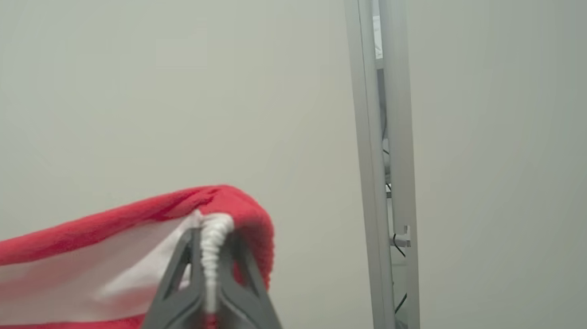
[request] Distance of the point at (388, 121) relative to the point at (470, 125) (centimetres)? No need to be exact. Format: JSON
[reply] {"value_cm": 11}
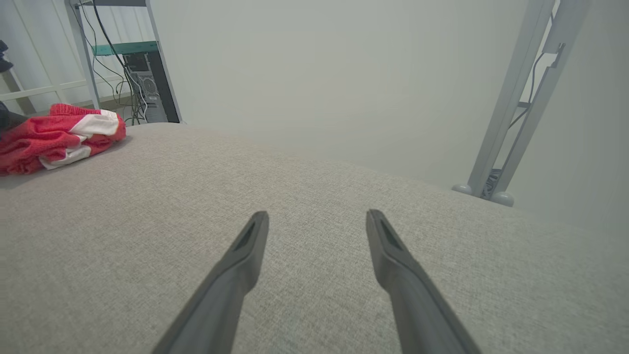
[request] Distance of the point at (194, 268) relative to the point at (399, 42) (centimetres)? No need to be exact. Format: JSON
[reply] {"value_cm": 50}
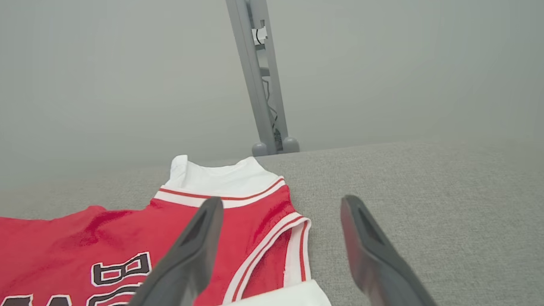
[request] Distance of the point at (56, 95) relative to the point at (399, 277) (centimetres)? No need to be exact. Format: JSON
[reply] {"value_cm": 83}
